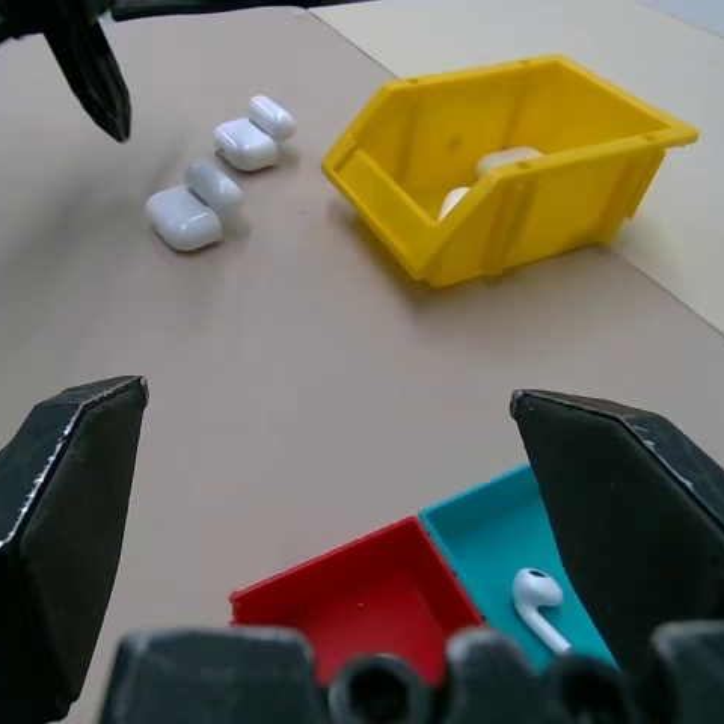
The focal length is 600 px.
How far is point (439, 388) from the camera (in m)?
0.289
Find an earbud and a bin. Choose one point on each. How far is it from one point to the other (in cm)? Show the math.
Earbud: at (536, 589), depth: about 20.6 cm
Bin: at (415, 142), depth: about 37.3 cm
Offset across the image: about 21.7 cm
Depth offset = 37.3 - 20.6 = 16.7 cm
Total distance = sqrt(offset across the image^2 + depth offset^2) = sqrt(21.7^2 + 16.7^2) = 27.4 cm
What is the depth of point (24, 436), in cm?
7.0
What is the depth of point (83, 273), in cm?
34.6
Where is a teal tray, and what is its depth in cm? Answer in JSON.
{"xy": [489, 531], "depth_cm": 23.0}
